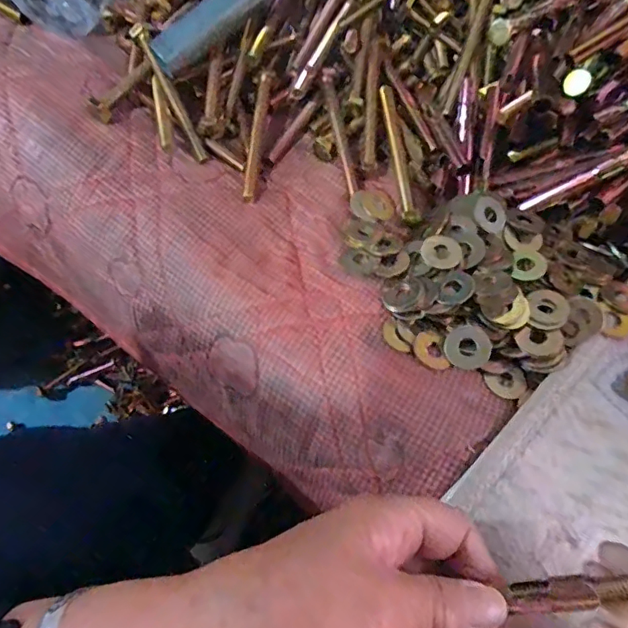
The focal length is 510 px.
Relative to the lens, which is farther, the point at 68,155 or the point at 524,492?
the point at 68,155

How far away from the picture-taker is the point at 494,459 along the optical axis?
0.841 ft

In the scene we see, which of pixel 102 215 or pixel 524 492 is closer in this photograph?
pixel 524 492

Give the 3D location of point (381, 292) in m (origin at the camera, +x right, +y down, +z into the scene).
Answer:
(0.041, -0.013, 0.306)

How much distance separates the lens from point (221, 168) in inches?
13.57

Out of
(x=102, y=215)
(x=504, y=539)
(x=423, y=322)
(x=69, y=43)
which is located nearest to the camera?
(x=504, y=539)

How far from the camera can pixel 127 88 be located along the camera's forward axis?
0.354 meters

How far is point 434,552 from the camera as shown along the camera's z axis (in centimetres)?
20.5

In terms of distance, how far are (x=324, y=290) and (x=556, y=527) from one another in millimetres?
171

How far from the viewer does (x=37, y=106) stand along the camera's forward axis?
0.350 metres

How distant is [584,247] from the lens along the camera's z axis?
1.066 ft

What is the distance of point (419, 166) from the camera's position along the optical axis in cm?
35.5

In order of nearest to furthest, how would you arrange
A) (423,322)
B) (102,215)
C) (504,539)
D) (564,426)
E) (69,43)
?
(504,539)
(564,426)
(423,322)
(102,215)
(69,43)

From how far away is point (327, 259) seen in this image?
0.315 metres

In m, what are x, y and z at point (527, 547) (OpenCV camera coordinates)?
(0.100, 0.110, 0.238)

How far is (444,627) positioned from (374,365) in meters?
0.132

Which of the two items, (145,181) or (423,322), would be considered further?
(145,181)

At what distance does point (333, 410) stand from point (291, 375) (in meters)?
0.031

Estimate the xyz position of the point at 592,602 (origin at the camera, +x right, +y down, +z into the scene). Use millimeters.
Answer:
(102, 105, 185)

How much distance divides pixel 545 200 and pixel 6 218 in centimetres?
38.7

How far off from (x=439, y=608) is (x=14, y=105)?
393mm

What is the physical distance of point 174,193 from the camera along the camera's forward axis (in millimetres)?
330

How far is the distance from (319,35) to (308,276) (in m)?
0.193
